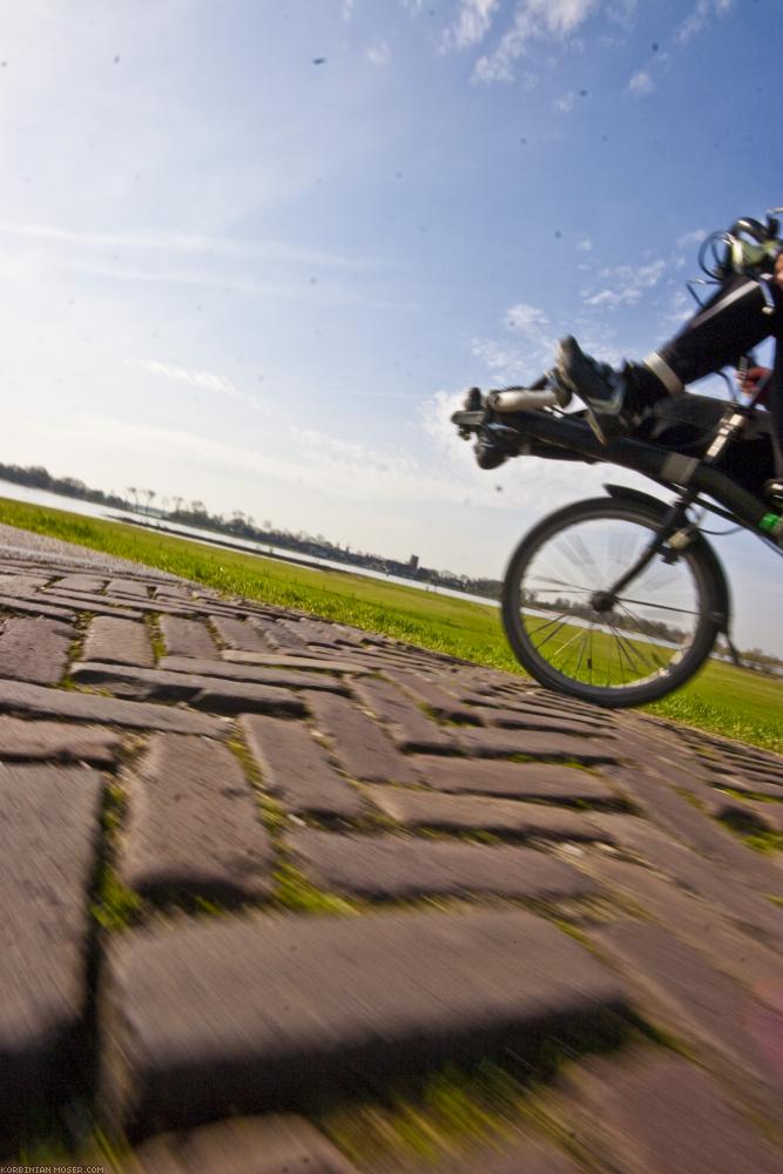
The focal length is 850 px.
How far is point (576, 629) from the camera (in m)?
2.10
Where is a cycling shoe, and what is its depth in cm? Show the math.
Location: (594, 389)
Edge pixels: (560, 341), (625, 432)
Apparent size = sqrt((625 - 560)^2 + (432 - 341)^2) = 112 px
Actual size ≈ 24.1 cm
Depth = focal length * actual size / apparent size = 850 * 24.1 / 112 = 182.9 cm
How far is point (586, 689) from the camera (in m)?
2.01
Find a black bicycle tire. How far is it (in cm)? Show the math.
Location: (586, 688)
Edge pixels: (508, 564), (710, 650)
Apparent size = sqrt((710 - 508)^2 + (650 - 564)^2) = 220 px
Actual size ≈ 50.8 cm
Depth = focal length * actual size / apparent size = 850 * 50.8 / 220 = 196.3 cm
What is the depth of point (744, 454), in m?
1.82
